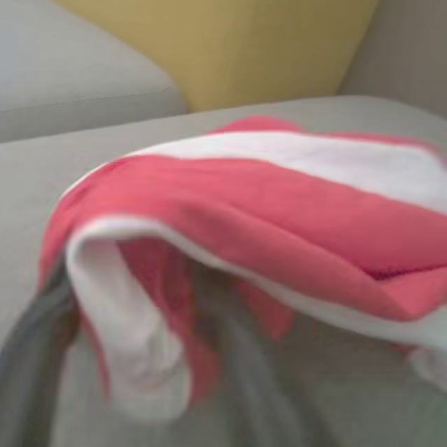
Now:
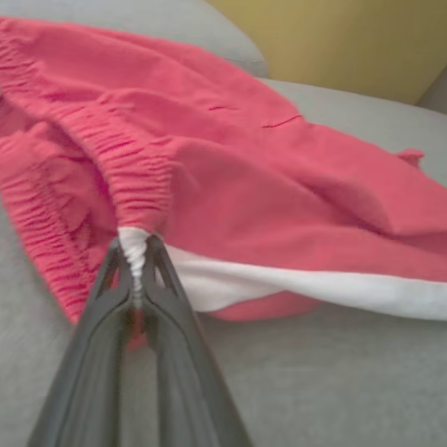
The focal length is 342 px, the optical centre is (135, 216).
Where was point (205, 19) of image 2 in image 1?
[103, 59]
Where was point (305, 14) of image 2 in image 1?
[203, 31]
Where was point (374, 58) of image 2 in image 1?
[282, 61]
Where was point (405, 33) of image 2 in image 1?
[306, 30]
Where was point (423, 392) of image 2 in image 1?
out of view
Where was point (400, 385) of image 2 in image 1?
out of view
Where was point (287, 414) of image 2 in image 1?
out of view
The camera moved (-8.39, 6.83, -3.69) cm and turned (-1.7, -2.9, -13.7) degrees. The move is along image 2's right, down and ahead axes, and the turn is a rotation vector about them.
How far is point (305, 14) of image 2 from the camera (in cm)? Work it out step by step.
In image 1: (203, 31)
Lens distortion: too large to triangulate
Estimated depth: about 57.9 cm
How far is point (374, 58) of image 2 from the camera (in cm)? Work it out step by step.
In image 1: (282, 61)
Lens distortion: too large to triangulate
Estimated depth: about 55.1 cm
